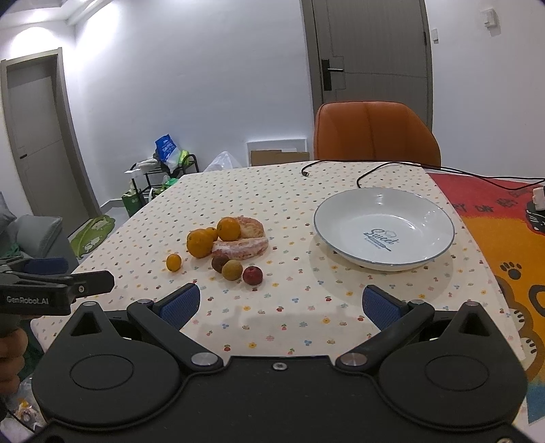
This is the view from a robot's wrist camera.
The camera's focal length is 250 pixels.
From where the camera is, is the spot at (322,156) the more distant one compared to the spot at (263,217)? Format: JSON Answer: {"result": true}
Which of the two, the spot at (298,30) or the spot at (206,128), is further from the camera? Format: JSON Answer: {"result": "spot at (206,128)"}
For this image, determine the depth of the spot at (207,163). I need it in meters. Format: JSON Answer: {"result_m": 2.07}
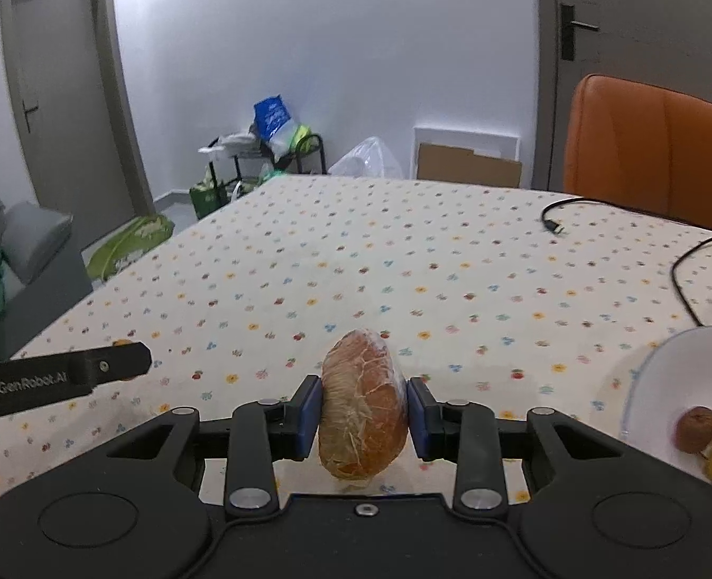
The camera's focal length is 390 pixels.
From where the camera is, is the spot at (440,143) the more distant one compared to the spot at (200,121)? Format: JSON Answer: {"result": false}
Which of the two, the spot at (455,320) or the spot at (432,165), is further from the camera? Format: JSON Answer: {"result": "spot at (432,165)"}
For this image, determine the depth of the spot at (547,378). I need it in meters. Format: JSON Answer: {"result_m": 0.21}
